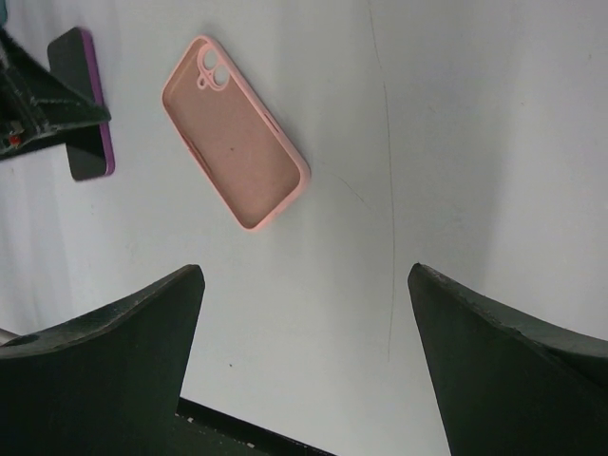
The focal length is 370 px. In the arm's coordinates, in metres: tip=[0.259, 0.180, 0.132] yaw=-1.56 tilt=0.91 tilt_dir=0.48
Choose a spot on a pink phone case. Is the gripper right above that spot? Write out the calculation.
Pink phone case: pixel (254, 166)
Going straight down, the gripper lands at: (395, 238)
Gap right in the picture ≈ -0.114 m
Gap up in the picture ≈ 0.052 m
Picture right, in the arm's axes = (cos(yaw), sin(yaw)) = (cos(-1.56), sin(-1.56)) = (0.011, -1.000)
Picture up, in the arm's axes = (-sin(yaw), cos(yaw)) = (1.000, 0.011)
Move = gap right * picture right + gap up * picture up = -0.114 * (0.011, -1.000) + 0.052 * (1.000, 0.011) = (0.051, 0.115) m
Goal = tip + move = (0.259, 0.180) + (0.051, 0.115) = (0.310, 0.295) m
Distance to move = sqrt(0.051^2 + 0.115^2) = 0.126 m
Lined up (within 0.02 m)? 0.126 >= 0.02, so no
